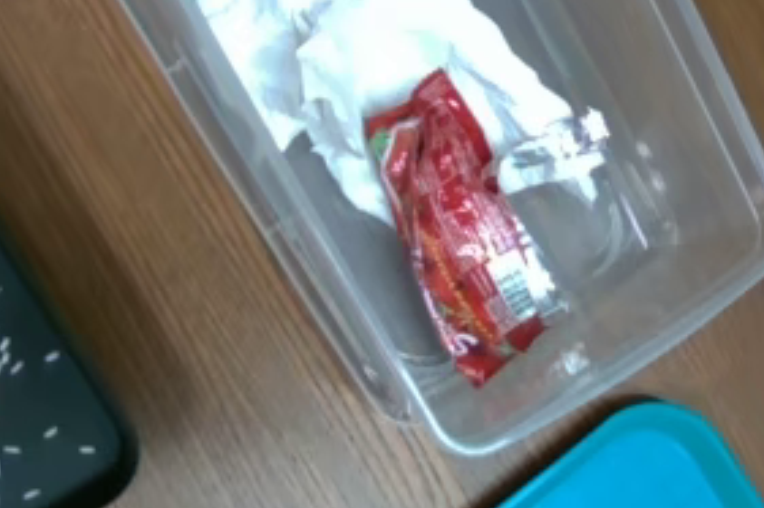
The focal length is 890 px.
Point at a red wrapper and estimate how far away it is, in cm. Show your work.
Location: (485, 281)
Opposite edges: (402, 106), (516, 352)
Size in pixels = sqrt((516 - 402)**2 + (352 - 106)**2) = 271 px
Physical size ~ 12.3 cm
Depth = focal length * physical size / size in pixels = 890 * 12.3 / 271 = 40.4 cm
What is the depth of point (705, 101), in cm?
37.4
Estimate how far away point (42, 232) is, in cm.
38.6
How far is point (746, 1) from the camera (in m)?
0.495
